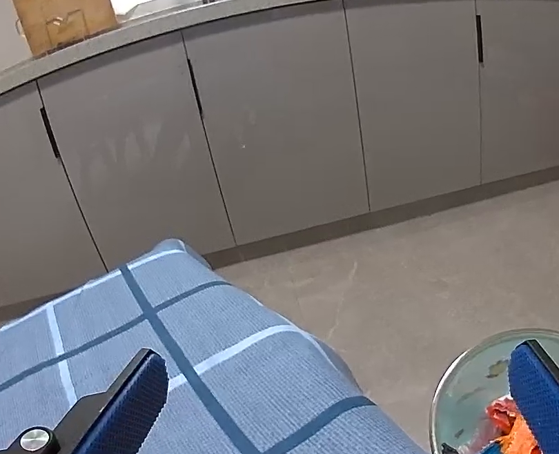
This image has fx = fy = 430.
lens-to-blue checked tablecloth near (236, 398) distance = 0.296 m.
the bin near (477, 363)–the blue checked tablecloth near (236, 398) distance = 0.254 m.
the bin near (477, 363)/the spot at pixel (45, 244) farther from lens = The spot at pixel (45, 244).
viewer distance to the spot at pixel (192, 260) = 0.493 m.
